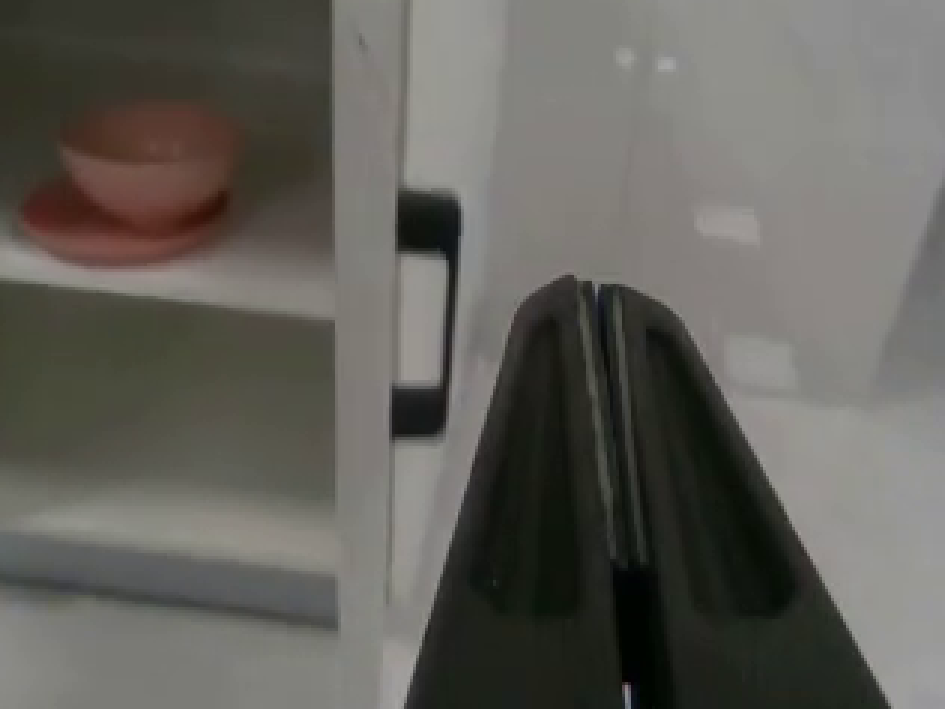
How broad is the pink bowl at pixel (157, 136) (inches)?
roughly 5.0 inches
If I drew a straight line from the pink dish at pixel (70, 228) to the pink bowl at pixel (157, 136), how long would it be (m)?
roughly 0.131 metres
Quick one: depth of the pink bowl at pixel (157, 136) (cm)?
roughly 86.7 centimetres
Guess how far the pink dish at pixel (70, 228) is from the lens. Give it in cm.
roughly 78.2 centimetres
